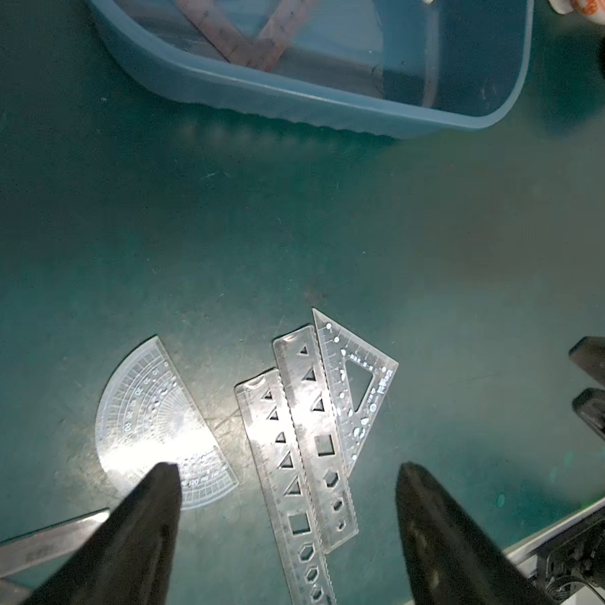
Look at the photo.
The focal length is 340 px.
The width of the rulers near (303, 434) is 3.0 cm.
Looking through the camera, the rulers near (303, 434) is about 23.3 cm away.
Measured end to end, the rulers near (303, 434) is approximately 16.1 cm.
